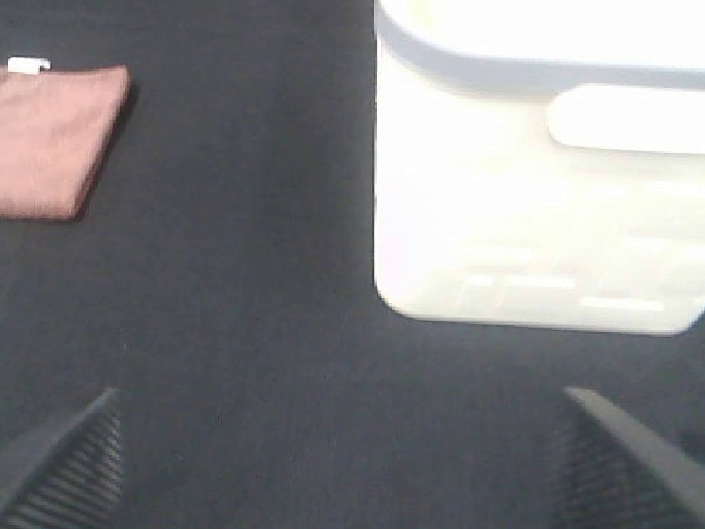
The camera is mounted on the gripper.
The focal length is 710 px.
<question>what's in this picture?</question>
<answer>a white plastic bin with a grey rim and a folded pinkish cloth sit on a dark surface, with ridged gripper fingers at the bottom corners.</answer>
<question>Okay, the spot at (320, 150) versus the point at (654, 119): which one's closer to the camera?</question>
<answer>Out of the spot at (320, 150) and the point at (654, 119), closest to the camera is the point at (654, 119).</answer>
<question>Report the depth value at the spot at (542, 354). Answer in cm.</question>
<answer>The distance from the camera to the spot at (542, 354) is 46.4 cm.</answer>
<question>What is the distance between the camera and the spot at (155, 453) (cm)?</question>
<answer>Relative to the camera, the spot at (155, 453) sits at a depth of 40.3 cm.</answer>
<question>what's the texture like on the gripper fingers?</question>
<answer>they have rows of thin ridges on them.</answer>
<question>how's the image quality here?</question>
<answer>a bit blurry, with overexposed whites</answer>
